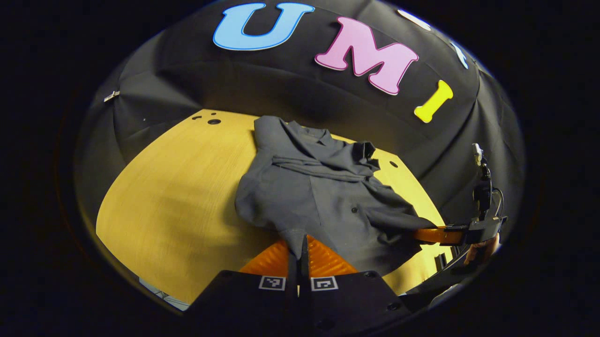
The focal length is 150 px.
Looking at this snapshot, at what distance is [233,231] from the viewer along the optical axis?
0.694ft

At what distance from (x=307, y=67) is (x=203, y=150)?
0.461m

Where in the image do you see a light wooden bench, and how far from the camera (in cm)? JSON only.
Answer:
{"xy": [177, 196], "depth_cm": 22.0}

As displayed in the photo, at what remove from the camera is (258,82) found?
1.505 ft

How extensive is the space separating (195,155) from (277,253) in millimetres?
365

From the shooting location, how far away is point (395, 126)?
594 millimetres

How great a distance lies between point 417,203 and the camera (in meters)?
0.443

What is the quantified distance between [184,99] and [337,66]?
26.89 inches

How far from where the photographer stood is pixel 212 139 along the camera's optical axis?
40.8 cm

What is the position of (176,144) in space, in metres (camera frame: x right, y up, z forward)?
(-0.378, 0.095, 0.339)

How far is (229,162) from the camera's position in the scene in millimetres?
348

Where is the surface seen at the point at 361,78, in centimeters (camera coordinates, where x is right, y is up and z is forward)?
(23.5, 40.3, 43.0)

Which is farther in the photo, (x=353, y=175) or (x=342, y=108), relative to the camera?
(x=342, y=108)

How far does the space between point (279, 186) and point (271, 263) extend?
0.246 meters

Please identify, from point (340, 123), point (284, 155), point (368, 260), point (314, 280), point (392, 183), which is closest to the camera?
point (314, 280)

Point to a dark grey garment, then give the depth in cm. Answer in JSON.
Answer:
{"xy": [324, 201], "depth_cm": 32.5}

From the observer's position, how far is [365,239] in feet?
0.851

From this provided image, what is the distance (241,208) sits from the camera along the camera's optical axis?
0.223 m

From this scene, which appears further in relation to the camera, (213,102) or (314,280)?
(213,102)
